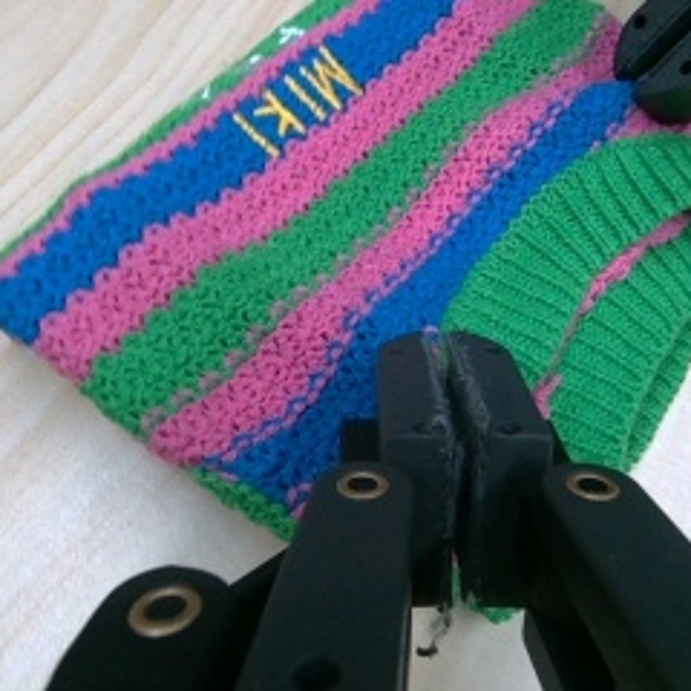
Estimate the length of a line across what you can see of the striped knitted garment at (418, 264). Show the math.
Physical span ≈ 12.3 cm
Edges: (207, 94), (644, 446)
Apparent span = sqrt((644 - 207)^2 + (446 - 94)^2) = 561 px
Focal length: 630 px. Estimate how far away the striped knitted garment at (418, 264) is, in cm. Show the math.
Distance from the camera = focal length * physical span / apparent span = 630 * 12.3 / 561 = 13.8 cm
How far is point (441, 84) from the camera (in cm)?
15.5
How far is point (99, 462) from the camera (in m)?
0.135
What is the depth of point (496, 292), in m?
0.124
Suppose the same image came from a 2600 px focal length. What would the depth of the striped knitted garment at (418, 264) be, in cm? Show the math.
Distance from the camera = focal length * physical span / apparent span = 2600 * 12.3 / 561 = 57.0 cm
